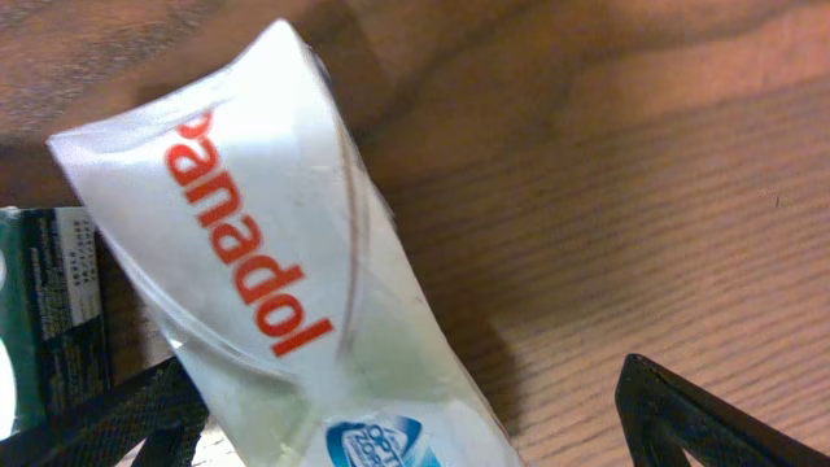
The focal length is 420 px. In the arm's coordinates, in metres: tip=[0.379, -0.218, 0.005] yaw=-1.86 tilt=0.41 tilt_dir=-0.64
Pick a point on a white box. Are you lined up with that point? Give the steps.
White box: pixel (271, 260)
Spot straight below the gripper: (410, 386)
Gap right in the picture ≈ -0.027 m
Gap up in the picture ≈ 0.031 m
Picture right, in the arm's axes = (cos(yaw), sin(yaw)) = (cos(-1.86), sin(-1.86)) = (-0.285, -0.958)
Picture up, in the arm's axes = (-sin(yaw), cos(yaw)) = (0.958, -0.285)
Move = gap right × picture right + gap up × picture up = -0.027 × (-0.285, -0.958) + 0.031 × (0.958, -0.285) = (0.037, 0.017) m
New position = tip + move = (0.379, -0.218) + (0.037, 0.017) = (0.416, -0.201) m
Distance to move = √(0.037² + 0.017²) = 0.041 m
Lined up (within 0.02 m)? 0.041 ≥ 0.02, so no
